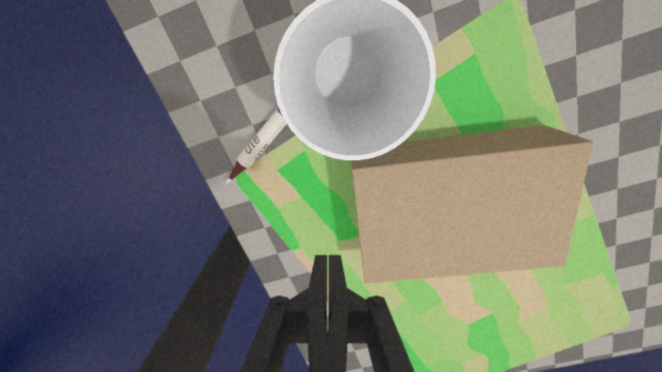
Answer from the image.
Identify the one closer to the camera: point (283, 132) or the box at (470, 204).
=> The box at (470, 204).
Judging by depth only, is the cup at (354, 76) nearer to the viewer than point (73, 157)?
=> Yes.
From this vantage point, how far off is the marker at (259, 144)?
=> 27.9 cm.
